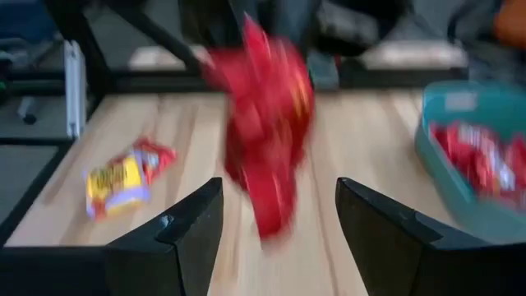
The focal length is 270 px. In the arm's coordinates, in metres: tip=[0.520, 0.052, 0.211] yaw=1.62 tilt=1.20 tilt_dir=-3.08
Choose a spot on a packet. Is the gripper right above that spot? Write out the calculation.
Packet: pixel (267, 123)
Going straight down, the gripper lands at: (287, 192)
Error right in the picture ≈ -0.007 m
Error up in the picture ≈ -0.005 m, after correcting for the viewing angle (in raw pixels, the point is above the landing spot)
Picture right, in the arm's axes = (cos(yaw), sin(yaw)) = (cos(1.62), sin(1.62)) = (-0.049, 0.999)
Picture up, in the arm's axes = (-sin(yaw), cos(yaw)) = (-0.999, -0.049)
Move = error right · picture right + error up · picture up = -0.007 · (-0.049, 0.999) + (-0.005) · (-0.999, -0.049) = (0.005, -0.007) m
New position = tip + move = (0.520, 0.052) + (0.005, -0.007) = (0.525, 0.045) m
Length of the move = √(0.005² + (-0.007)²) = 0.009 m
Lined up (within 0.02 m)? 0.009 < 0.02, so yes
